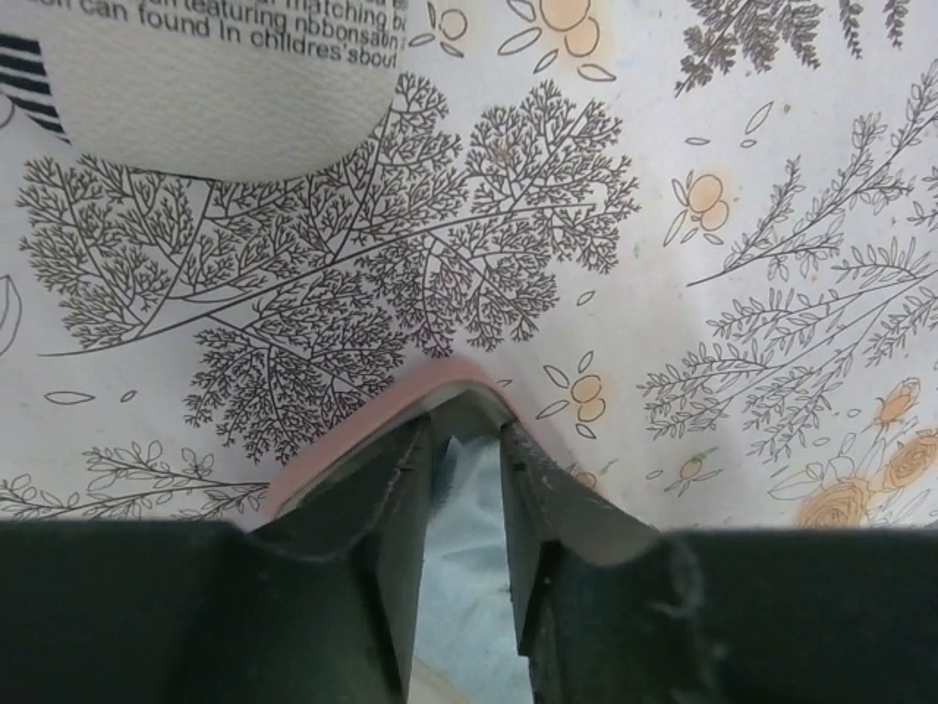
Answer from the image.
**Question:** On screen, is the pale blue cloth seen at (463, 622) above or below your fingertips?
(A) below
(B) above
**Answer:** (A) below

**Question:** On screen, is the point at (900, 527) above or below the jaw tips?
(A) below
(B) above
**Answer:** (A) below

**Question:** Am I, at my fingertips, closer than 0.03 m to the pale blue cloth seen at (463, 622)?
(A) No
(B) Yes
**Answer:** (A) No

